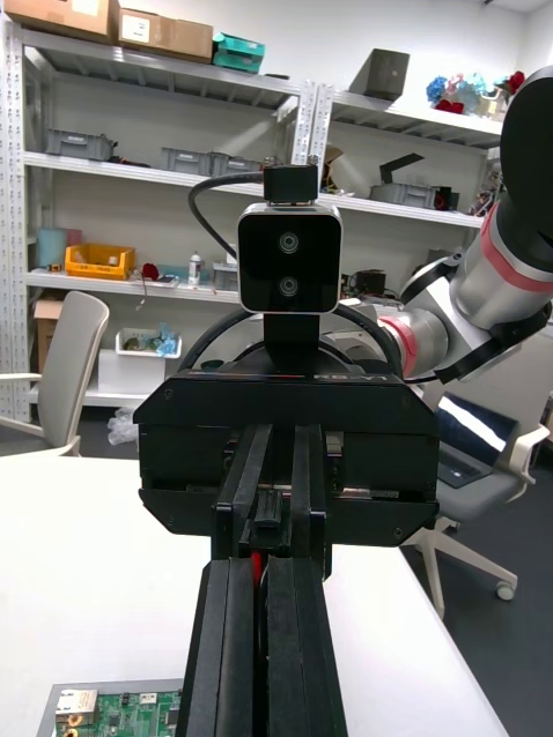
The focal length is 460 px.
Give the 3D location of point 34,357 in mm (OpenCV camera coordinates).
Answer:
(-1301, -59, 2413)

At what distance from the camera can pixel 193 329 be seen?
109.96 inches

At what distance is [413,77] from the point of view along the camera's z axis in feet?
8.605

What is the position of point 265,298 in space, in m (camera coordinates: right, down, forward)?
(-0.005, -0.030, 0.198)

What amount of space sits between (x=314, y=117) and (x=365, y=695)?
94.23 inches

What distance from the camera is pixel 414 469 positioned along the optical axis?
0.597ft

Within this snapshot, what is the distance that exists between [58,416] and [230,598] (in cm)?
113.6

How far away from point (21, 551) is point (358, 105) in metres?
2.420

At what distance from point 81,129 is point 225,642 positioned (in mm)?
2985

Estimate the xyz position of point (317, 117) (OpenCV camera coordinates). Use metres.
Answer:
(0.205, -1.262, 2.255)

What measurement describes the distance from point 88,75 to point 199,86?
2.133 ft

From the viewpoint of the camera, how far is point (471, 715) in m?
0.512

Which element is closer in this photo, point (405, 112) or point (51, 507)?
point (51, 507)

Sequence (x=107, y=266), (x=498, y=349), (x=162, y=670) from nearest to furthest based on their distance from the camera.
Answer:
(x=498, y=349), (x=162, y=670), (x=107, y=266)

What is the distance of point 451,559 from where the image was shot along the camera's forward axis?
1795 millimetres

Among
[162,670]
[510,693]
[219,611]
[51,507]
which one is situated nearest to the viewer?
[219,611]

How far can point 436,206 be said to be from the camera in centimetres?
262.9

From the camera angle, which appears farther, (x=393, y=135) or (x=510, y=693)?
(x=393, y=135)

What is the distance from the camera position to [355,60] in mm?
2549

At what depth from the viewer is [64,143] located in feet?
6.768

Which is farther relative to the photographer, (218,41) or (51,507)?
(218,41)

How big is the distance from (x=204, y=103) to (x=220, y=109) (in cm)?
9.5

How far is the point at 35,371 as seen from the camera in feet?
7.963
